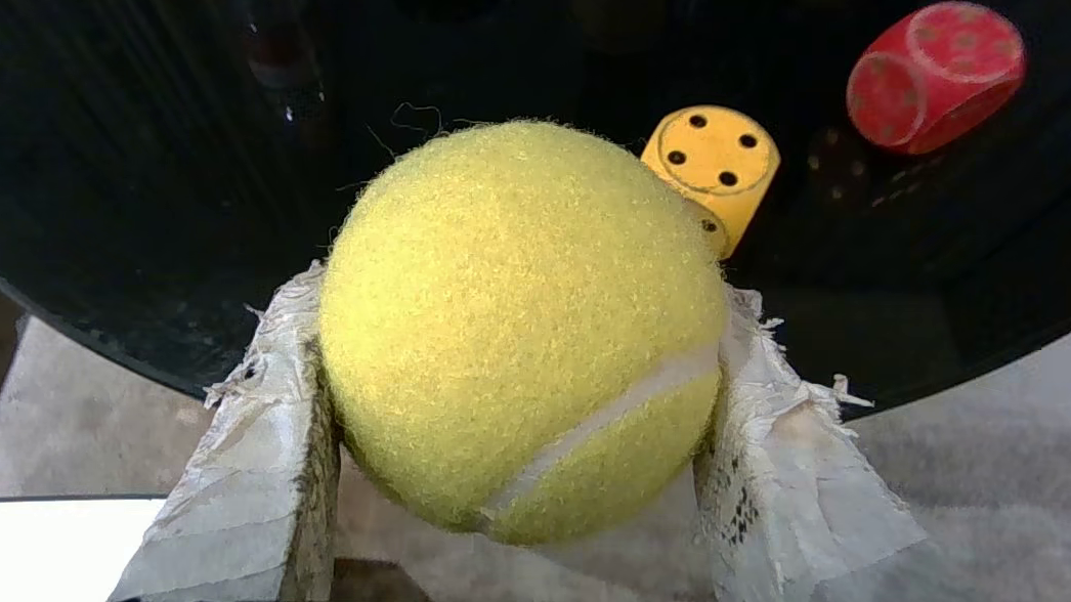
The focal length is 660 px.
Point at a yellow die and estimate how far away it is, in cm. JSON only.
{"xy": [713, 153], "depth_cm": 26.5}
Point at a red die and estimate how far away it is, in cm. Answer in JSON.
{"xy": [940, 68], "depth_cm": 27.6}
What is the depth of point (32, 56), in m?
0.390
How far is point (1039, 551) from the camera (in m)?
0.630
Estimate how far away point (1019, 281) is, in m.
0.290
